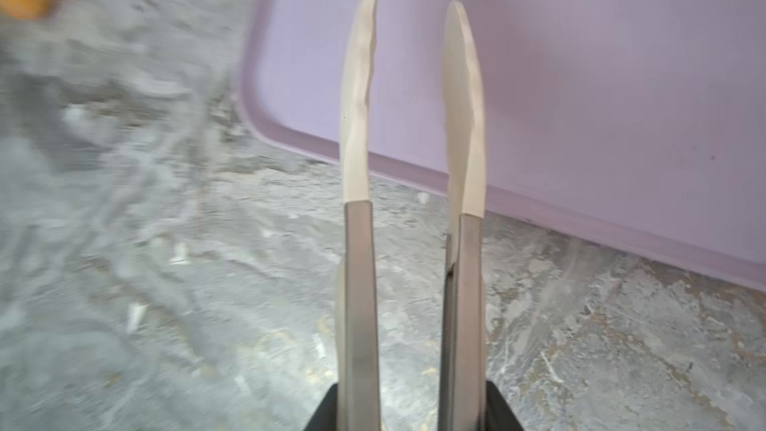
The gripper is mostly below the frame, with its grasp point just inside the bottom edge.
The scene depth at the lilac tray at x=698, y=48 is 6 in.
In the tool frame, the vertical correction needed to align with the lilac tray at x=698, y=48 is 3 in up.
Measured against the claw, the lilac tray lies right.
